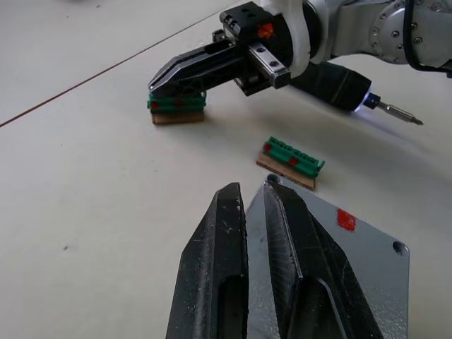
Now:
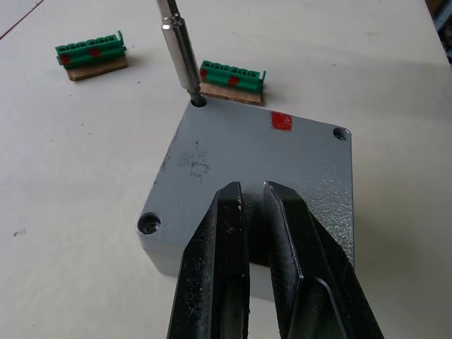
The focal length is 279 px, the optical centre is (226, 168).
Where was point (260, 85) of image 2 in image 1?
[316, 171]
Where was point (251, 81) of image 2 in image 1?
[309, 166]
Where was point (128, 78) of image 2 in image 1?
[200, 133]
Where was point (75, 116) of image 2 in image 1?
[149, 155]
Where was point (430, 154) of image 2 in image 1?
out of view
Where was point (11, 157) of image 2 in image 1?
[87, 176]
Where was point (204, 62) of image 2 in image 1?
[271, 138]
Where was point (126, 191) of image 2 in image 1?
[177, 236]
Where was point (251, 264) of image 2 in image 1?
on the gripper
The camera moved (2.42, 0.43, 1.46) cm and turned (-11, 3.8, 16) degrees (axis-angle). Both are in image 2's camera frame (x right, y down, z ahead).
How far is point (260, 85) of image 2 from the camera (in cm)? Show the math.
Match in image 1: (316, 171)
Lens distortion: small
With the camera's turn undone = (316, 171) rotated by (11, -3.8, -16) degrees = (288, 95)
Disparity in x = 288 - 260 = 28 px
Pixels from centre = 288 - 226 = 62 px
Depth = (focal length * move right - pixels from centre * move ahead) / disparity = (279 * 2.42 - 62 * 1.46) / 28 = (675.18 - 90.52) / 28 = 584.66 / 28 = 20.9 cm
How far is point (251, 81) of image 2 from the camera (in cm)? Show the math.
Match in image 1: (309, 166)
Lens distortion: small
With the camera's turn undone = (309, 166) rotated by (11, -3.8, -16) degrees = (280, 92)
Disparity in x = 280 - 251 = 29 px
Pixels from centre = 280 - 226 = 54 px
Depth = (focal length * move right - pixels from centre * move ahead) / disparity = (279 * 2.42 - 54 * 1.46) / 29 = (675.18 - 78.84) / 29 = 596.34 / 29 = 20.6 cm
